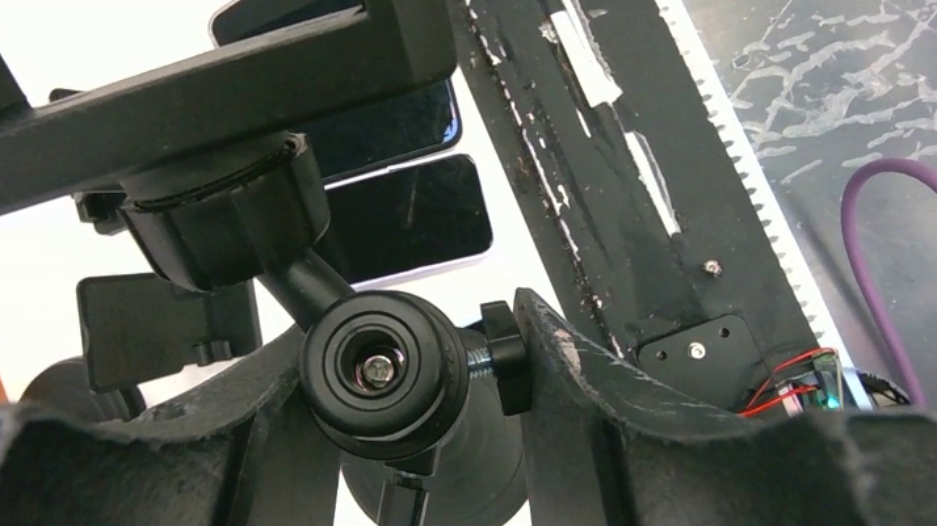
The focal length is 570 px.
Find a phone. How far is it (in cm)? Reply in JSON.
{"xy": [410, 215], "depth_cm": 38.9}
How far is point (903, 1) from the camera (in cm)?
34.1
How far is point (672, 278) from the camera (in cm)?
36.2
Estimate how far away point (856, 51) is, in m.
0.345
